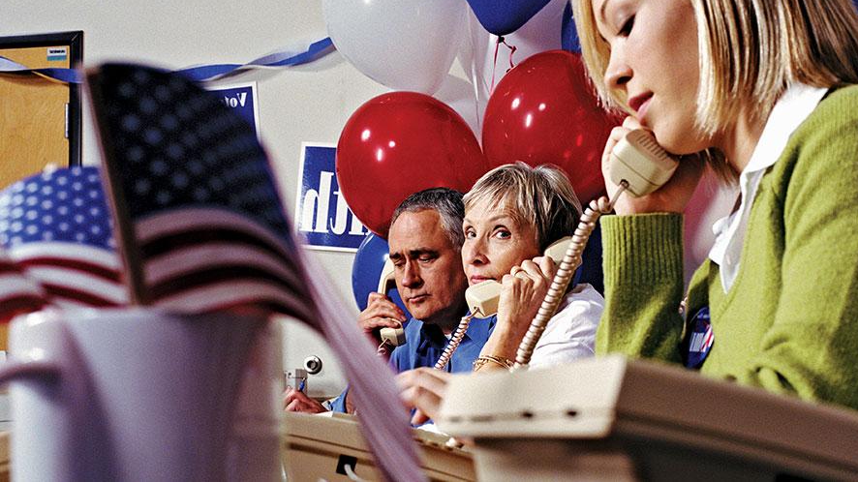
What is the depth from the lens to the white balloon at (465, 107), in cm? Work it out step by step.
Edges: (436, 91), (481, 136)
Real size across the line of sight ≈ 18.3 cm
Size in pixels = √((481 - 436)² + (136 - 91)²) = 64 px
Focal length ≈ 1150 px
Depth = focal length · real size / size in pixels = 1150 · 18.3 / 64 = 328.8 cm
